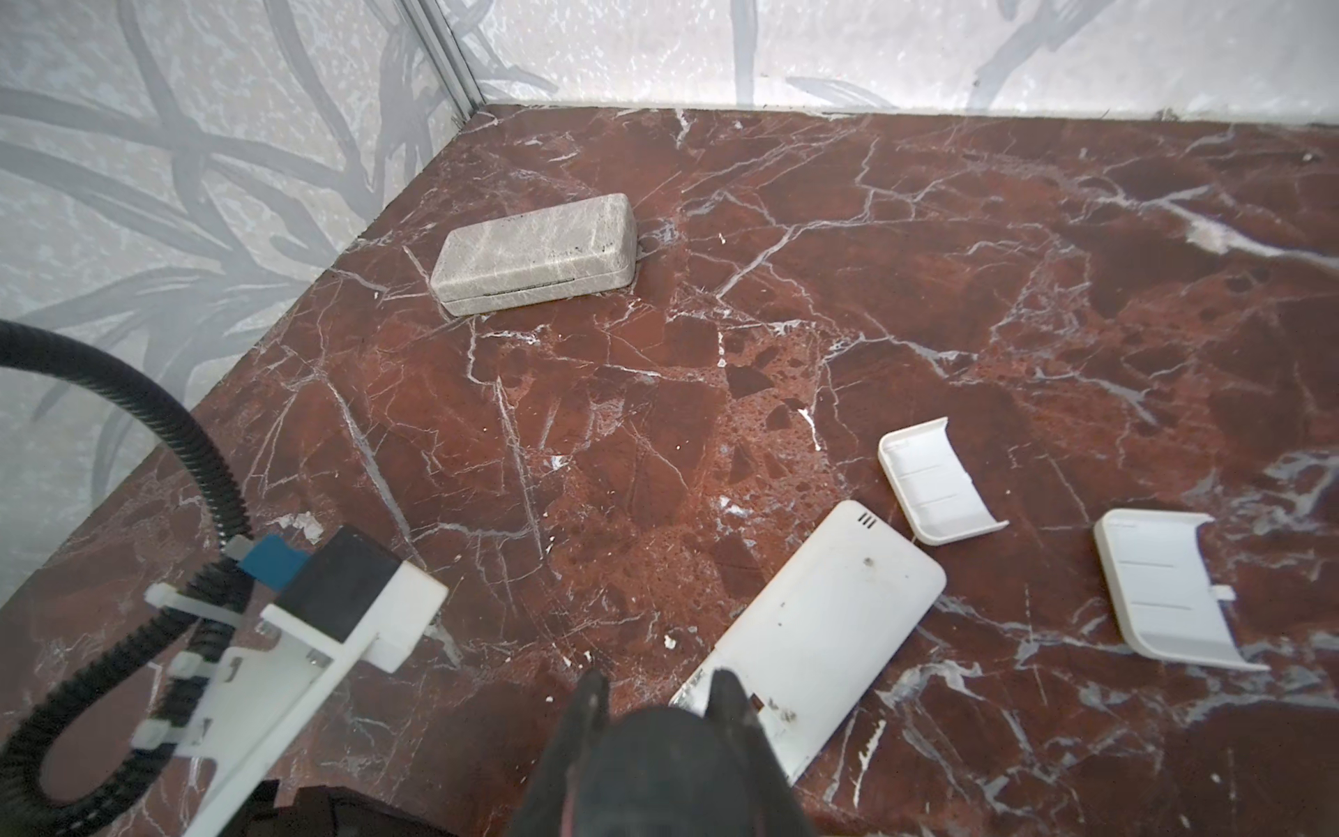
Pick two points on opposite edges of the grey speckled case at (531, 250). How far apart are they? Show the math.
Actual size ≈ 7.1 cm
Edge pixels: (525, 213), (541, 301)
Size in the image = √((541 − 525)² + (301 − 213)²) = 89 px
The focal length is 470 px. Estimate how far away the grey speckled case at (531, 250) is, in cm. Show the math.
Distance from the camera = focal length × actual size / size in the image = 470 × 7.1 / 89 = 37.5 cm
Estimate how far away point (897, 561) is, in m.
0.208
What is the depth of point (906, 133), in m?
0.368
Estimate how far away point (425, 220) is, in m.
0.487
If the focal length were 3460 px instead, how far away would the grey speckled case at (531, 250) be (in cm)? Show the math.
Distance from the camera = focal length × actual size / size in the image = 3460 × 7.1 / 89 = 276.0 cm
